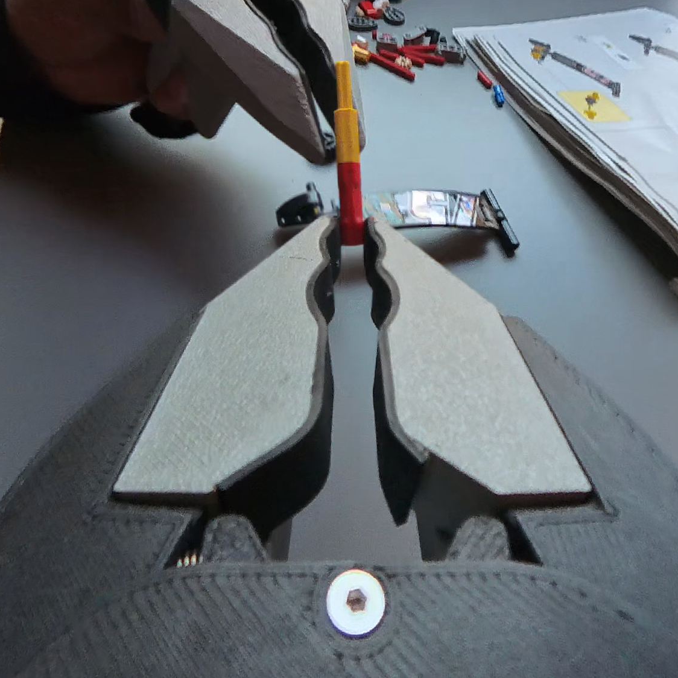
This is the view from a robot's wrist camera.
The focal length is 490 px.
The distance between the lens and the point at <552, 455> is 71 mm.
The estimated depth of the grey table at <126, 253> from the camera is 237 mm.
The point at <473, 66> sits 326 mm from the camera.
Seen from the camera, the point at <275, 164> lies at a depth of 270 mm.
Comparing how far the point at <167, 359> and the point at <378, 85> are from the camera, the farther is the point at <378, 85>.
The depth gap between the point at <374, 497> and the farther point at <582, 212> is 70 mm.
